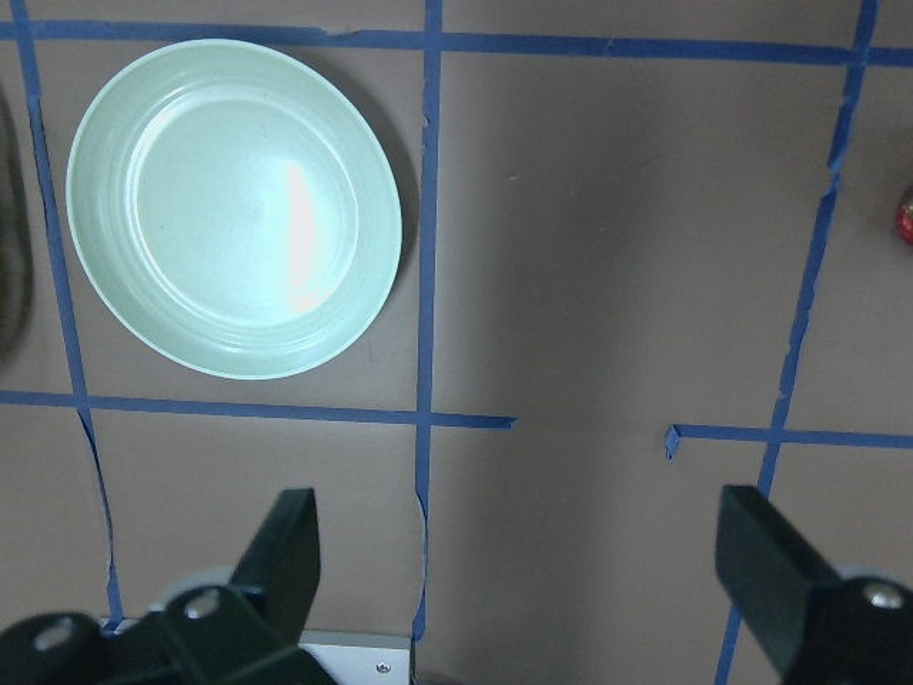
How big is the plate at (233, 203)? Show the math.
Actual span ≈ 19.5 cm
Edges: (108, 84), (359, 335)
Span in pixels = sqrt((359 - 108)^2 + (335 - 84)^2) = 355 px
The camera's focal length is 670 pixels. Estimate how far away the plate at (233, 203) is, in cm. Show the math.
Distance = focal length * actual span / span in pixels = 670 * 19.5 / 355 = 36.8 cm
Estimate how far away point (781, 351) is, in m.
0.43
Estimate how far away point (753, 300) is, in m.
0.42
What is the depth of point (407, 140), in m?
0.39
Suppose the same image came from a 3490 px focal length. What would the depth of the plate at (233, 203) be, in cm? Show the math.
Distance = focal length * actual span / span in pixels = 3490 * 19.5 / 355 = 191.7 cm
